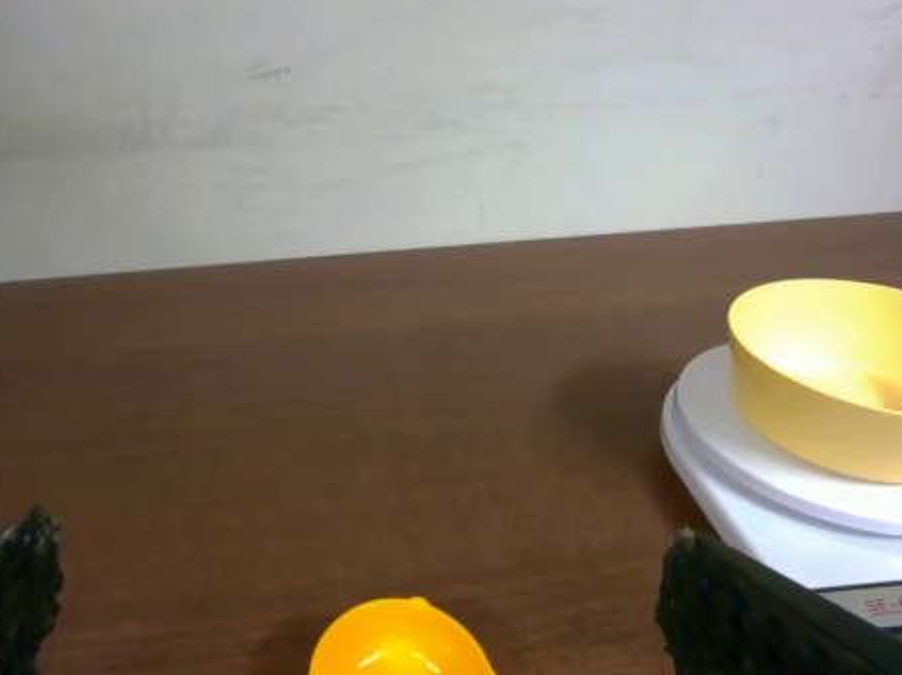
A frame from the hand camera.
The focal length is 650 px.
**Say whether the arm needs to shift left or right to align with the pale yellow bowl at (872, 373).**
right

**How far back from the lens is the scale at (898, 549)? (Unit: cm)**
26.5

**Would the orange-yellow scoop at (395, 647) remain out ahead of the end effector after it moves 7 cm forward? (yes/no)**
yes

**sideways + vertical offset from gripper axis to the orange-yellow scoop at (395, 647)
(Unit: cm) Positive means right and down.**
0.9, 13.6

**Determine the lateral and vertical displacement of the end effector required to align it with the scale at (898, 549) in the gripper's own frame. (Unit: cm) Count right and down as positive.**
21.8, 12.5

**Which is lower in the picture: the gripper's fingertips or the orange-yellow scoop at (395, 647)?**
the orange-yellow scoop at (395, 647)

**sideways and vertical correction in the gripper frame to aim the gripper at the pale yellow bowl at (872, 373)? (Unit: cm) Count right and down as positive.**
26.0, 9.4

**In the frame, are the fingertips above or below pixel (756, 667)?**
above

